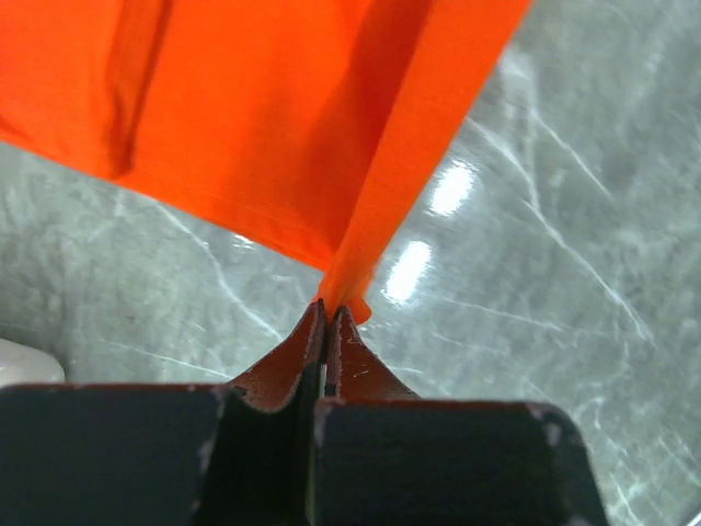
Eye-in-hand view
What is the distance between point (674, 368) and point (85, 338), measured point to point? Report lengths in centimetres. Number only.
32.9

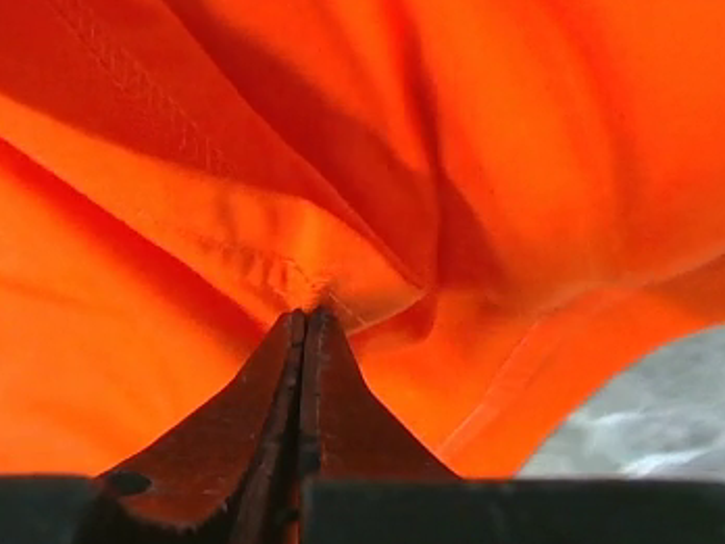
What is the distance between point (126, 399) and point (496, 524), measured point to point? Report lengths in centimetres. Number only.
25.5

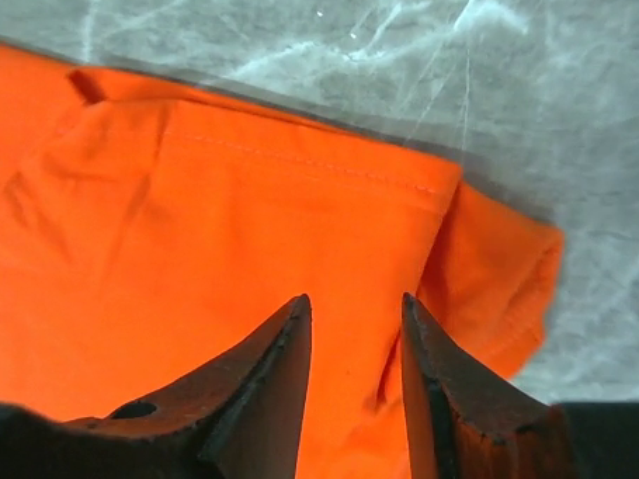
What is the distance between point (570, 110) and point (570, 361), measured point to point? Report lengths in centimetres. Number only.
10.6

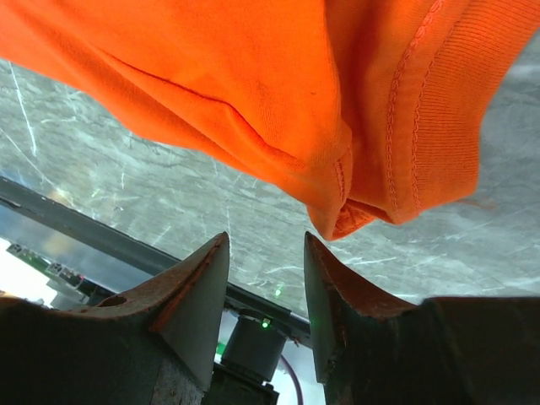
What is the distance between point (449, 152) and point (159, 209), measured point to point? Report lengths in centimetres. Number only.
22.7

